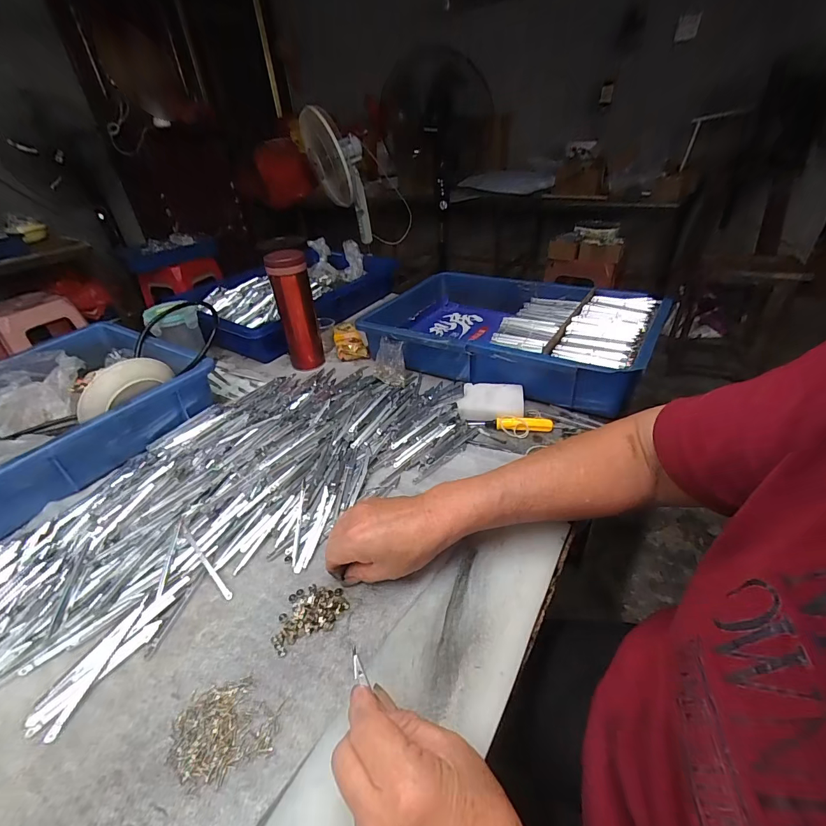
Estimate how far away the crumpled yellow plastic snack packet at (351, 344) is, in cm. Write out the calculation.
Opposite edges: (349, 323), (349, 361)
True size parallel to the image plane: about 7.2 cm
Size in pixels = 361 - 323 = 38 px
Focal length: about 400 px
Depth = focal length * true size / size in pixels = 400 * 7.2 / 38 = 75.8 cm
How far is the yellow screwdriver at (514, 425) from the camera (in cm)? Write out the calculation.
Opposite edges: (465, 421), (554, 424)
True size parallel to the image plane: about 11.5 cm
Size in pixels = sqrt((554 - 465)^2 + (424 - 421)^2) = 89 px
Depth = focal length * true size / size in pixels = 400 * 11.5 / 89 = 51.7 cm
